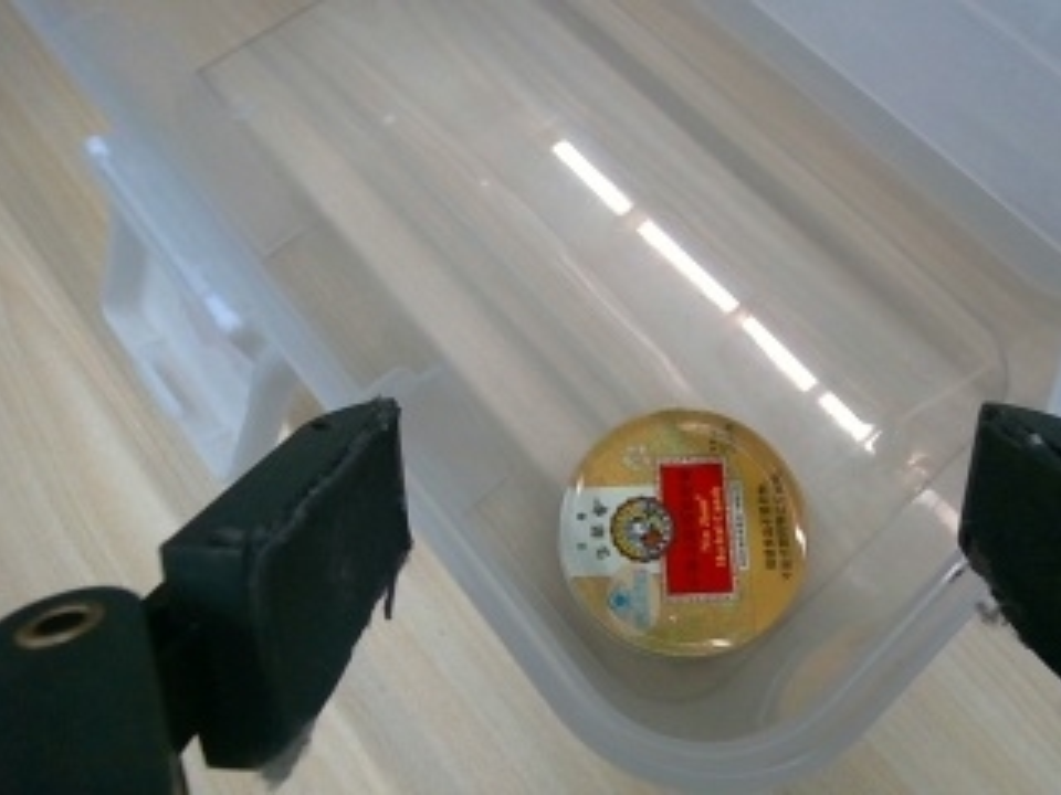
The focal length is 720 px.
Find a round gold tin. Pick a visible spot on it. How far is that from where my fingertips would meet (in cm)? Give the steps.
Where the fingertips would meet: pixel (679, 438), depth: about 11.2 cm
Round gold tin: pixel (684, 531), depth: about 19.7 cm
Ahead = object depth - fingertip depth = 19.7 - 11.2 = 8.5 cm
Right of the fingertips: about 0.8 cm
Down from the fingertips: about 3.0 cm
Distance = sqrt(ahead^2 + right^2 + down^2) = sqrt(8.5^2 + 0.8^2 + 3.0^2) = 9.0 cm
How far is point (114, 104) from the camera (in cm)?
28.3
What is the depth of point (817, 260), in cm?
26.0
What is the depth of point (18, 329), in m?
0.246
